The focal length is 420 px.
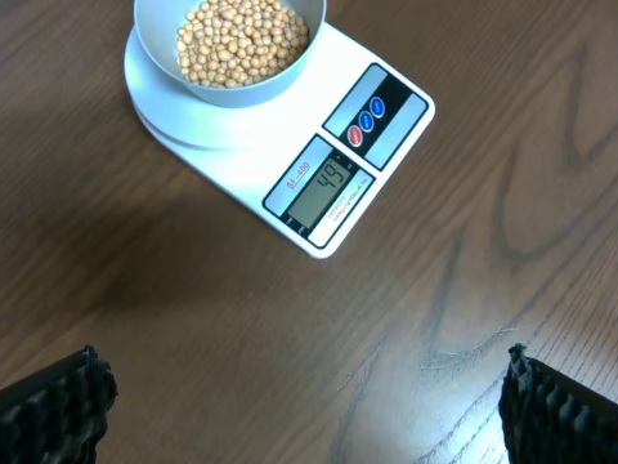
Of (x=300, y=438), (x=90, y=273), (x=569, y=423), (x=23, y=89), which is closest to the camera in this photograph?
(x=569, y=423)

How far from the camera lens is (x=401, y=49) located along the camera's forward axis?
0.345 m

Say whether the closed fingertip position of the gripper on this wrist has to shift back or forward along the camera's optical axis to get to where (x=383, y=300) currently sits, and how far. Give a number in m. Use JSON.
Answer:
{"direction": "forward", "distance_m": 0.209}

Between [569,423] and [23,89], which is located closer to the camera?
[569,423]

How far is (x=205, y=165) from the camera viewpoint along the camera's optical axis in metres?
0.300

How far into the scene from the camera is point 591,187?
0.322 m

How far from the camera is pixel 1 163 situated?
32.6 cm

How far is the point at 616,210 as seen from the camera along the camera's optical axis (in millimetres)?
318

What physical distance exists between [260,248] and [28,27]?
0.275 metres

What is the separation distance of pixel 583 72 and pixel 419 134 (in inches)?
6.19

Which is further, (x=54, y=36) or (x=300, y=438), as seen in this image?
(x=54, y=36)

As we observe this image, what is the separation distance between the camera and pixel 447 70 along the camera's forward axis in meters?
0.342

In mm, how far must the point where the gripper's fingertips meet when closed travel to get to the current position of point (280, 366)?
210

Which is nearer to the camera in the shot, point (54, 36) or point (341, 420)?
point (341, 420)

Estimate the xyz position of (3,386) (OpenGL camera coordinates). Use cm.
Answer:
(-21.6, -10.9, -29.2)

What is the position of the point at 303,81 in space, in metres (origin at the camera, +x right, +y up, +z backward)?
(-0.004, 0.111, -0.310)

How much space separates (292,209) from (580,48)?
0.915 feet

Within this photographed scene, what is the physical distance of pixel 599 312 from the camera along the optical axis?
30.3cm

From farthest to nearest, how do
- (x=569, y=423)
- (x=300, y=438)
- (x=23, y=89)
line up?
(x=23, y=89), (x=300, y=438), (x=569, y=423)

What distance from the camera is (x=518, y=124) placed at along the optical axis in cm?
33.2

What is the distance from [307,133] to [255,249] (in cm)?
9.3

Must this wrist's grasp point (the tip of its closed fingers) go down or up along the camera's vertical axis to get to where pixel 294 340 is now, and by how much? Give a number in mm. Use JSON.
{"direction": "down", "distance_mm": 44}

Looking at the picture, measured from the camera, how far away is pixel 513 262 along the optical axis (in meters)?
0.310

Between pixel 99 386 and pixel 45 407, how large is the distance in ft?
0.064

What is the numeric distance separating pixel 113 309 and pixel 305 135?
0.188 meters

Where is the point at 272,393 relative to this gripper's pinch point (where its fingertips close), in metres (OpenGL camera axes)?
(-0.025, -0.079, -0.196)

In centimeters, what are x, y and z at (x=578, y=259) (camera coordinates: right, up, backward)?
(20.2, -2.1, -31.1)
